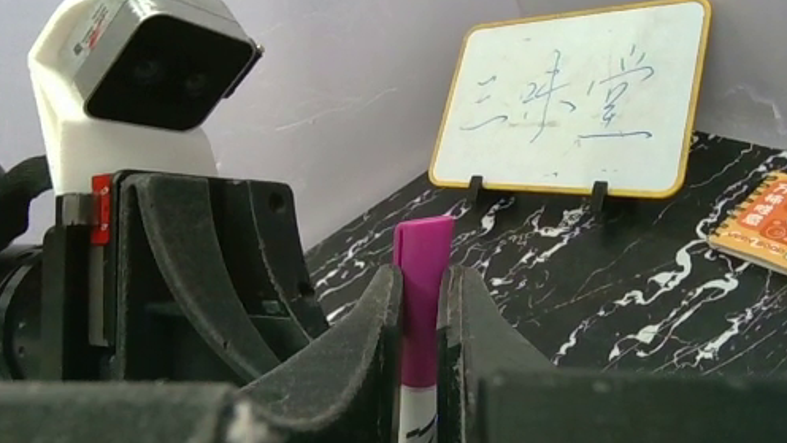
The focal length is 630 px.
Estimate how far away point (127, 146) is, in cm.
19.1
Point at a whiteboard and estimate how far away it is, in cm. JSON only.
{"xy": [565, 102], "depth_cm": 66.0}
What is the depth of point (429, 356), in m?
0.148
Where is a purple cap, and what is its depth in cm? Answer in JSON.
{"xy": [421, 240], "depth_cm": 14.4}
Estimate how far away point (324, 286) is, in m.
0.688
